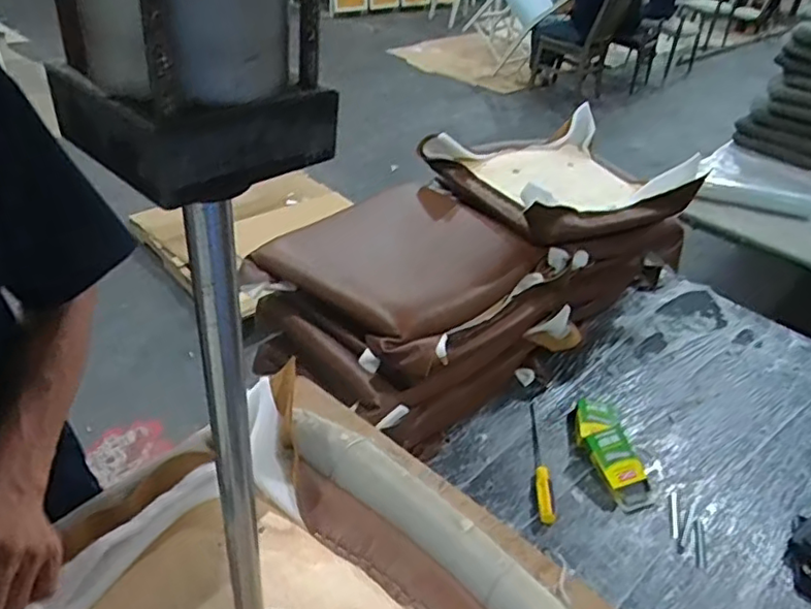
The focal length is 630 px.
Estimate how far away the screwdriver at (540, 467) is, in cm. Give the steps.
Edge pixels: (530, 401), (548, 526)
Physical size across the line of sight ≈ 24.5 cm
Size in the image = √((548 - 530)² + (526 - 401)²) = 126 px
Distance from the camera = focal length · physical size / size in the image = 630 · 24.5 / 126 = 122.5 cm
